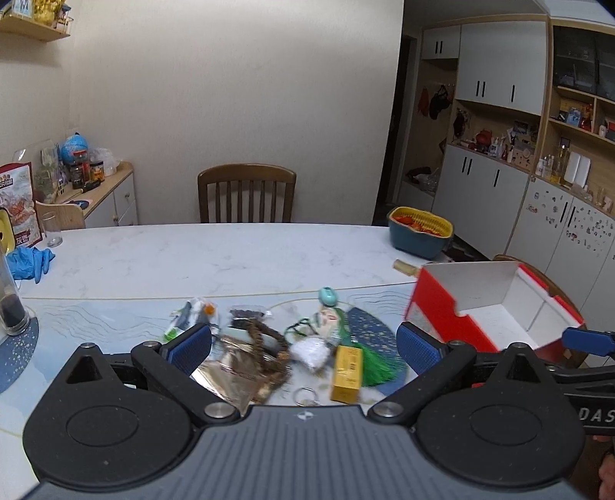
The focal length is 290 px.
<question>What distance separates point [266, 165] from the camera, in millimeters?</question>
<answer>About 1270 millimeters.</answer>
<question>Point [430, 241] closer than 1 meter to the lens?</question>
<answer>yes</answer>
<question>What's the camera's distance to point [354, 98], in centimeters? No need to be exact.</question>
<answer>129 centimeters from the camera.</answer>
